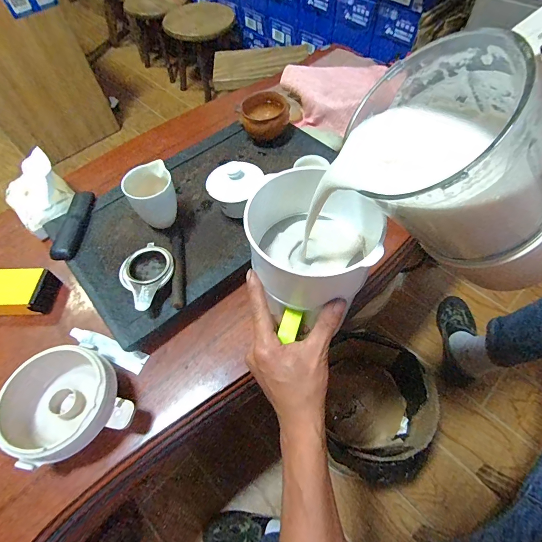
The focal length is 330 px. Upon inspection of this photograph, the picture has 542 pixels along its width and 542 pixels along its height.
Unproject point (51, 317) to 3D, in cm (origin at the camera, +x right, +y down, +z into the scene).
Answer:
(-33.9, 7.2, 50.6)

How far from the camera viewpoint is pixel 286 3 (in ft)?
4.15

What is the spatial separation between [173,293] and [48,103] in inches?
48.59

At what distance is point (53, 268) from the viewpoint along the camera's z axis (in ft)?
1.78

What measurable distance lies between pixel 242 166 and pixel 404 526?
84.1 cm

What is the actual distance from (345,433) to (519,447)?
45.6 centimetres

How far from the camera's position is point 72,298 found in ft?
1.72

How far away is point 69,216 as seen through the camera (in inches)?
21.35

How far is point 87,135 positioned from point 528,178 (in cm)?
156.2

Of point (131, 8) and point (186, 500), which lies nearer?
point (186, 500)

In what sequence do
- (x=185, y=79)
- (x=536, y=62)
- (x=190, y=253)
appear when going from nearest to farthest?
(x=536, y=62)
(x=190, y=253)
(x=185, y=79)

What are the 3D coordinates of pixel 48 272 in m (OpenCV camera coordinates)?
(-0.357, 0.002, 0.526)

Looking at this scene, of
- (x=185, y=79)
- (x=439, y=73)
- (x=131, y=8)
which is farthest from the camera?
(x=185, y=79)

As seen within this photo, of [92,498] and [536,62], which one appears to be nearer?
[536,62]

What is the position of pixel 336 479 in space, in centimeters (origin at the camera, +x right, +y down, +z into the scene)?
(15.7, 49.6, 77.8)

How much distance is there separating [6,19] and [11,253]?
98.9 cm

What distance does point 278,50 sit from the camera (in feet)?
3.99

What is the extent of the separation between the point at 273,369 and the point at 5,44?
4.665 ft

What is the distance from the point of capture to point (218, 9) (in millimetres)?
1450

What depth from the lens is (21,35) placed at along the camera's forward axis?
1.09 metres

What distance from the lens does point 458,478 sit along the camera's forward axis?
0.77 m

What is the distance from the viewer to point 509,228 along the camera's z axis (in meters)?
0.27

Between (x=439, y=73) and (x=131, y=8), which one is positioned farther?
(x=131, y=8)
